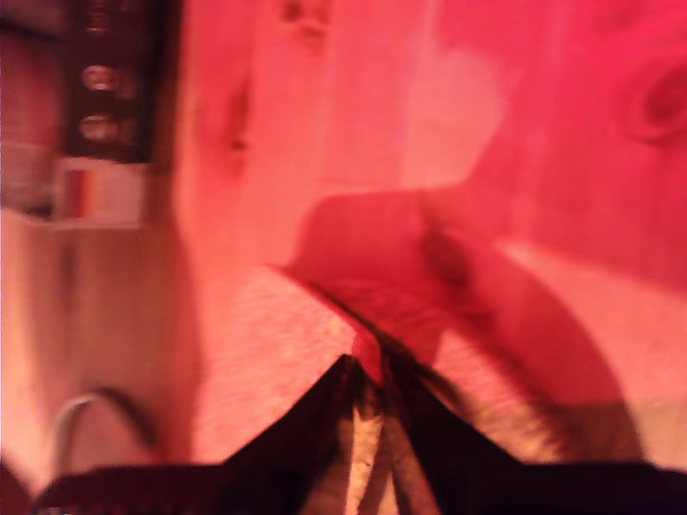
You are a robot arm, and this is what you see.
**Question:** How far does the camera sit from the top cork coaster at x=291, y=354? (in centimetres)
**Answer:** 17.4 cm

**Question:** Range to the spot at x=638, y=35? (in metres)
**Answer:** 0.143 m

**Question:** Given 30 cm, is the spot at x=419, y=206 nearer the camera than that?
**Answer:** yes

